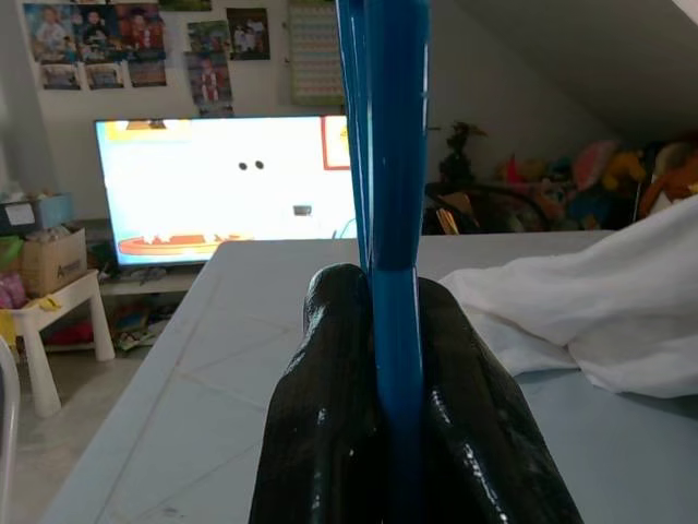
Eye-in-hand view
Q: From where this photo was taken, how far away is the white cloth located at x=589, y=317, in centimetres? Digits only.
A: 34.6
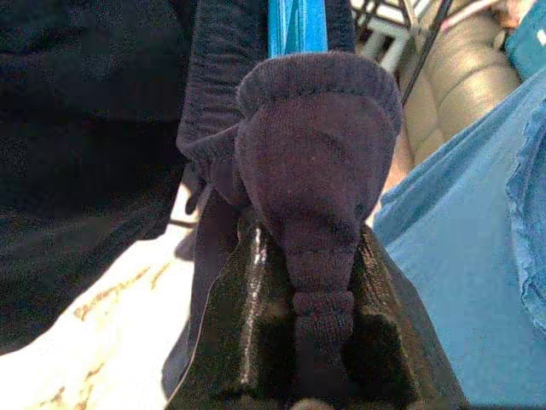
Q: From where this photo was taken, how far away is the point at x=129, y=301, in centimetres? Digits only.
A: 79.8
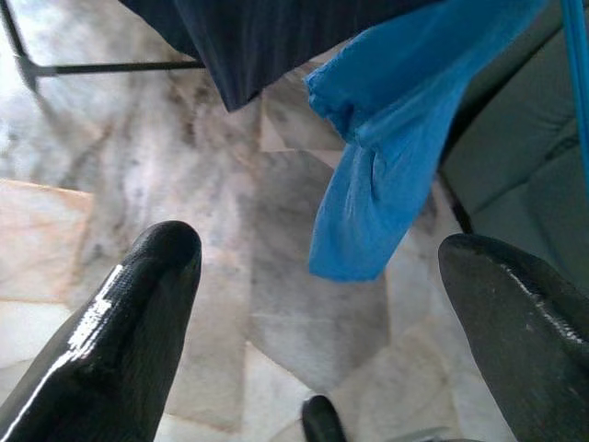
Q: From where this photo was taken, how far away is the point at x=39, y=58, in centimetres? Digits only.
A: 79.4
